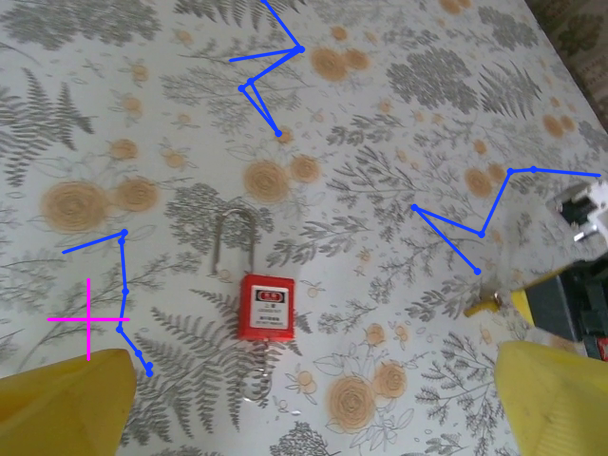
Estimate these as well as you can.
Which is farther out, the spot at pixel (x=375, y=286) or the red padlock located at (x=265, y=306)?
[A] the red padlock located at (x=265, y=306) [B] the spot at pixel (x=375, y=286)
B
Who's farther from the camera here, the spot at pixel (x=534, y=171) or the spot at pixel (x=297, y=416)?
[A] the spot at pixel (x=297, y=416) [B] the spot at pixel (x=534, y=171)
B
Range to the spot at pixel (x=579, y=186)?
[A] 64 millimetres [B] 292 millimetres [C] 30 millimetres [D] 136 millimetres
B
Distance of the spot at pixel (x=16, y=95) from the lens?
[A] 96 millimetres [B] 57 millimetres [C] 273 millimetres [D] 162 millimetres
C
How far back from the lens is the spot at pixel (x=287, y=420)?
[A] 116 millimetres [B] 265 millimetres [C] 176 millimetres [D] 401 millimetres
B
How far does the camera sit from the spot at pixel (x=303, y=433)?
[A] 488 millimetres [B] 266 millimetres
B
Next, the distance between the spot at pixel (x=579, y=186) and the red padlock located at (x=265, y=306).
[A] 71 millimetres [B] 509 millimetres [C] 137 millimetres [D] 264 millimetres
D
